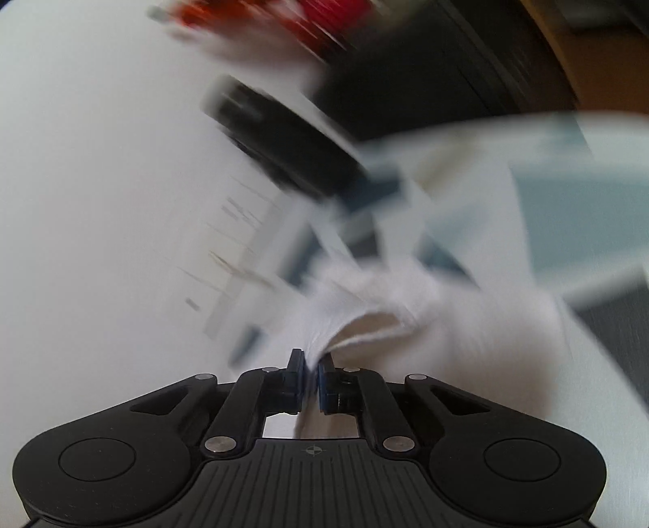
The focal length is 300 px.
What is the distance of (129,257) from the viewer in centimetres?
44.7

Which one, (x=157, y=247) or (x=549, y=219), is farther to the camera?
(x=157, y=247)

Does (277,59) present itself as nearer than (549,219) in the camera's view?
No

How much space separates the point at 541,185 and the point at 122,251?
568 mm

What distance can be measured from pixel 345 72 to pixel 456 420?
1.367 ft

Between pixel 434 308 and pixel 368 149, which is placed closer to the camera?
pixel 434 308

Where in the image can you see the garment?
(365, 324)

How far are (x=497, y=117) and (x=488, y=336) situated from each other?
9.63 inches

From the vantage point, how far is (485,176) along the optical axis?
24.4 cm

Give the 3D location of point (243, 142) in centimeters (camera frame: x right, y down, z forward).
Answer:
(-10.2, -20.1, 40.9)

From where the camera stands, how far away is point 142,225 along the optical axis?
0.443m

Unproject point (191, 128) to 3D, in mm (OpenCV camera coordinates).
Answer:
(-200, -248, 429)

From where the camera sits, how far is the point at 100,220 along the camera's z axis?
1.363 ft

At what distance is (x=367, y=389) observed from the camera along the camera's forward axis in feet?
0.261

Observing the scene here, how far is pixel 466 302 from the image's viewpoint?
0.211 meters

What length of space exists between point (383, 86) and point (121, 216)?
1.462ft

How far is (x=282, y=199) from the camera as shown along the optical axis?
1.659 ft

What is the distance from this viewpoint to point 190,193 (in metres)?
0.457
